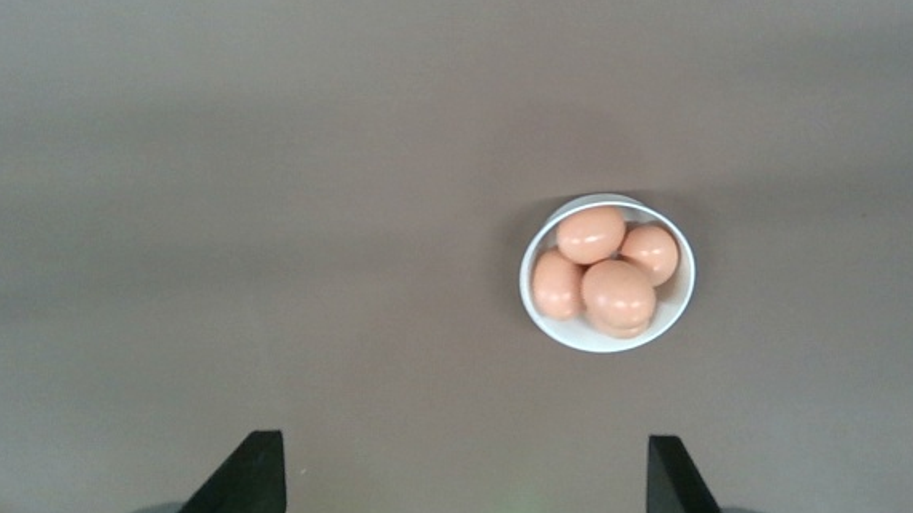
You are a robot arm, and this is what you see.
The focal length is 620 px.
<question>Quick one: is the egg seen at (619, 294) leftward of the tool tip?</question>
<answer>Nope</answer>
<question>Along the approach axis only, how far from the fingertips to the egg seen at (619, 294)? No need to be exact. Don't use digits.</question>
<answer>Twenty-three centimetres</answer>
